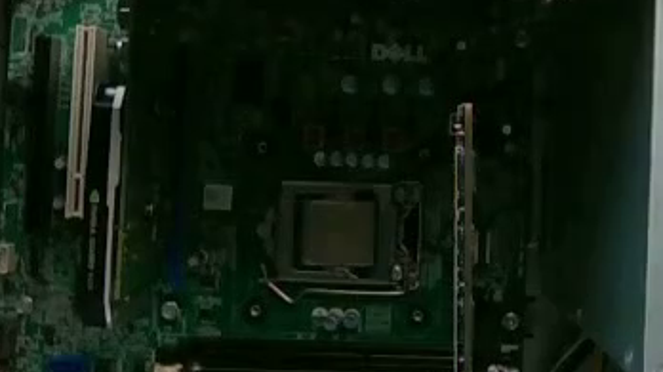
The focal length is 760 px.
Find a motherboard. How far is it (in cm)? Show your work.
Pixel: (242, 264)
Endpoints: (2, 206), (534, 242)
Apparent size = √((534 − 2)² + (242 − 206)²) = 533 px
Physical size ≈ 24.7 cm
Depth = focal length × physical size ÷ apparent size = 760 × 24.7 ÷ 533 = 35.2 cm
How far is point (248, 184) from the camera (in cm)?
35.0
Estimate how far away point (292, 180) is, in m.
0.35
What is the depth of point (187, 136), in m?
0.35
